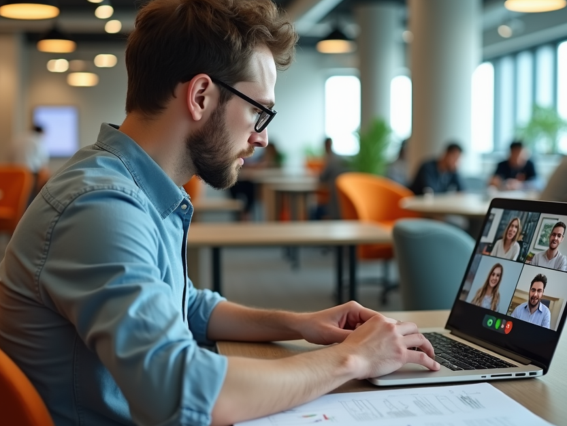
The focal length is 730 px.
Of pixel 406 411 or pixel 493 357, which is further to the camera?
pixel 493 357

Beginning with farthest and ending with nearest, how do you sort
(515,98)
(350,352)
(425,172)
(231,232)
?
(515,98), (425,172), (231,232), (350,352)

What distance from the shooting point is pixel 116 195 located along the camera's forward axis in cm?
96

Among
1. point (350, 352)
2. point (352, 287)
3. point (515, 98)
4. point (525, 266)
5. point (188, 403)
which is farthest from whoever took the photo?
point (515, 98)

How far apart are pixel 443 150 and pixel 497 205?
21.1ft

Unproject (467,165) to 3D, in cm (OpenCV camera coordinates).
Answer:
(202, -52, 800)

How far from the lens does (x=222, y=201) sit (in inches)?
208

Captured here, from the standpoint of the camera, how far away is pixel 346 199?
5350 mm

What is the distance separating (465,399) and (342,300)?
4093mm

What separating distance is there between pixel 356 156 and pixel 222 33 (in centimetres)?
726

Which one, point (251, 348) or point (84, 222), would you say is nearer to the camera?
point (84, 222)

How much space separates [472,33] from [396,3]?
4.65m

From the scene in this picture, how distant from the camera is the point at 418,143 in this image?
783 centimetres

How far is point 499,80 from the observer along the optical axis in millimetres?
13144

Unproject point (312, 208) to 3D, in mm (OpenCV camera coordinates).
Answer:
(396, -64, 9861)

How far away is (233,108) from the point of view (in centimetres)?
116

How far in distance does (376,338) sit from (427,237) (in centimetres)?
141

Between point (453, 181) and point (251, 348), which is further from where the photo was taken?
point (453, 181)

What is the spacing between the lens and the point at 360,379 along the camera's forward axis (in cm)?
107

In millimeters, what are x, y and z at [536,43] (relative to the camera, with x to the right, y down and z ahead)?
(4031, -2698, 11632)

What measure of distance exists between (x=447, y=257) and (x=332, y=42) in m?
7.69

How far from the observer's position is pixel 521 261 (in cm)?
123

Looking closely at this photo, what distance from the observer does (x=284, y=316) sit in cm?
133
